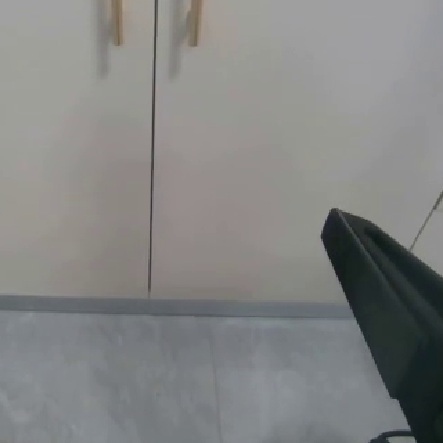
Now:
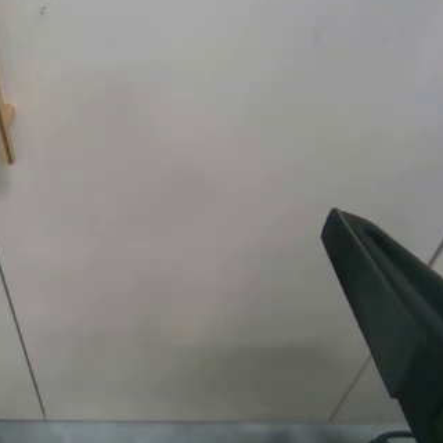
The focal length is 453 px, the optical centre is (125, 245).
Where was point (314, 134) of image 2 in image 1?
[402, 29]
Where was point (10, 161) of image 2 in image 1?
[194, 43]
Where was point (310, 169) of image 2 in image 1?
[396, 56]
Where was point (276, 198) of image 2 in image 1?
[369, 80]
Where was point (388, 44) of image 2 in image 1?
out of view
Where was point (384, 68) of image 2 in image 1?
out of view
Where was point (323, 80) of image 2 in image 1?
out of view
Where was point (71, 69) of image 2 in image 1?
out of view
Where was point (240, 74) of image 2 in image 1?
out of view
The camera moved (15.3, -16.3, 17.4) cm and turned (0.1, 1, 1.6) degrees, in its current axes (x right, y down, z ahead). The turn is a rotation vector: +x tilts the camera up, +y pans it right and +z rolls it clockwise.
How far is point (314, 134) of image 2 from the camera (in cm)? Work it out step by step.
Match in image 1: (402, 29)
Lens distortion: too large to triangulate
Estimated depth: about 31.5 cm
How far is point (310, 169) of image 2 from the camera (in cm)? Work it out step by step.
Match in image 1: (396, 56)
Lens distortion: too large to triangulate
Estimated depth: about 33.6 cm
